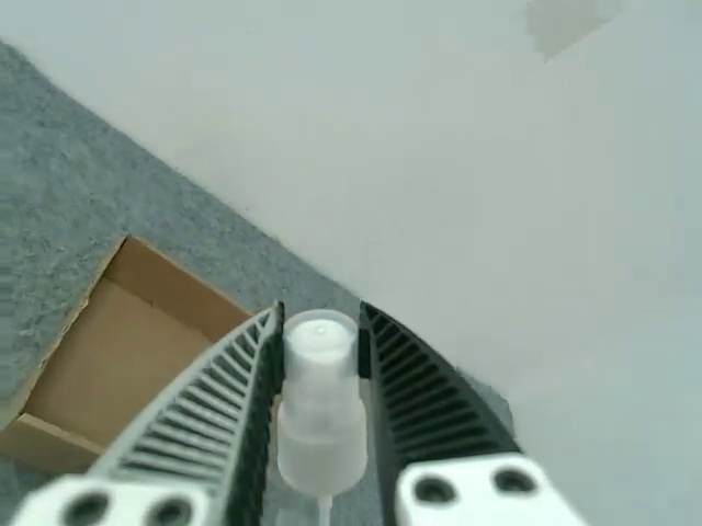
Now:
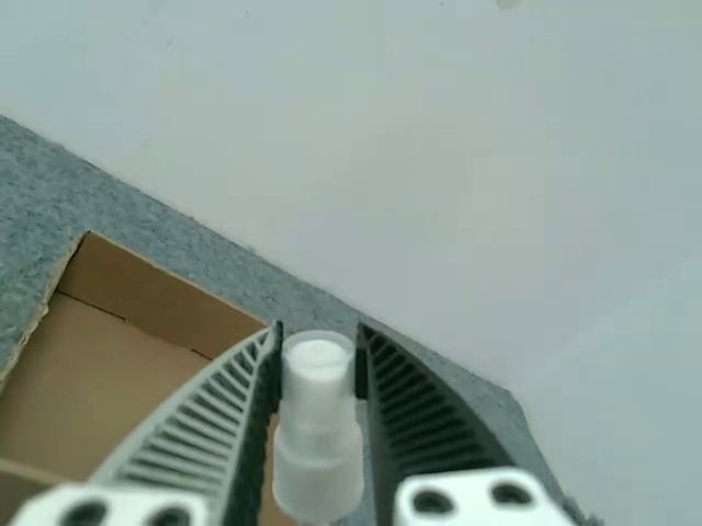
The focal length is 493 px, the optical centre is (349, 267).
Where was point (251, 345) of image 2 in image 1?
on the gripper
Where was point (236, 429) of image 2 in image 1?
on the gripper
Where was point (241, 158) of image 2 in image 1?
[278, 164]
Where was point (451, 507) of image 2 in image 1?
on the gripper
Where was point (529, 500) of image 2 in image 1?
on the gripper
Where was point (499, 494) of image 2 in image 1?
on the gripper
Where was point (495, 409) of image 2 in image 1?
hidden
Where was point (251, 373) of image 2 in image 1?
on the gripper
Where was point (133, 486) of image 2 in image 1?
on the gripper
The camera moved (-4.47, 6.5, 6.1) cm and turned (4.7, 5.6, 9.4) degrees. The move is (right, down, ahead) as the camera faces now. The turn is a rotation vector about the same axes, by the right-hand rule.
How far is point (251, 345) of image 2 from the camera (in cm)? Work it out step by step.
In image 1: it moves with the camera, so can't triangulate
Estimated depth ≈ 12.2 cm
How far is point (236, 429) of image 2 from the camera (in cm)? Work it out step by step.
In image 1: it moves with the camera, so can't triangulate
Estimated depth ≈ 9.3 cm
